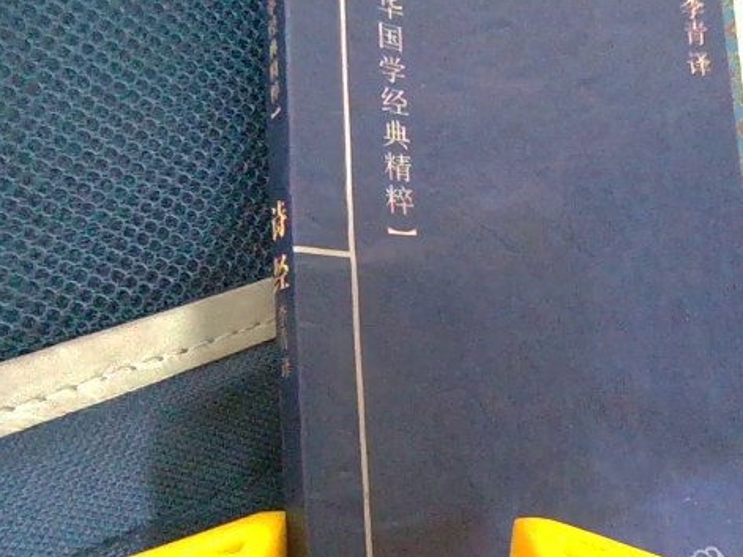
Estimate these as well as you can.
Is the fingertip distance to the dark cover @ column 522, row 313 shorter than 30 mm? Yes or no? no
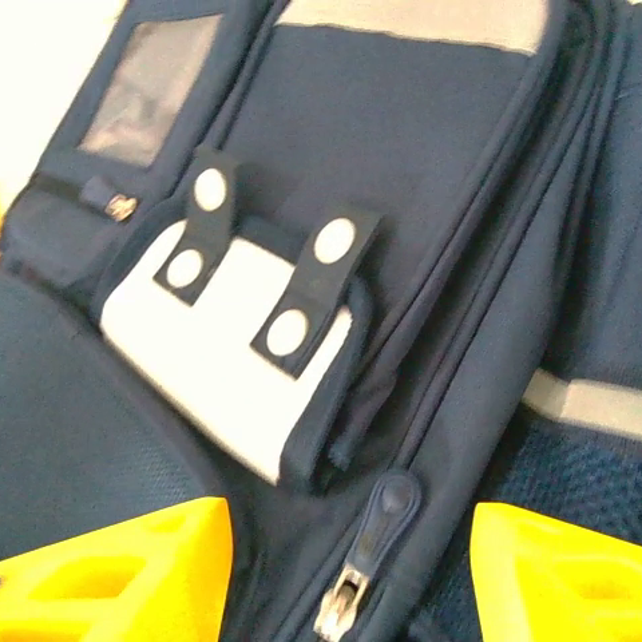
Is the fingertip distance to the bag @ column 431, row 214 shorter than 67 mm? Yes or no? no
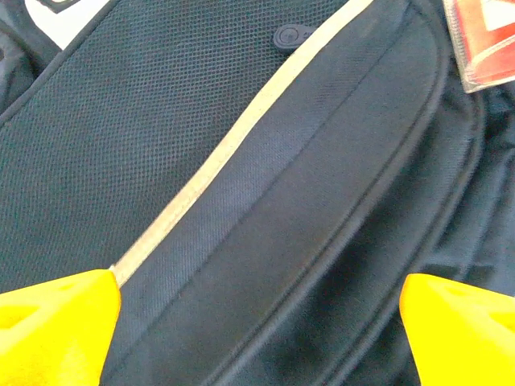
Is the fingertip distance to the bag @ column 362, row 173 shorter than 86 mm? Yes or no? yes
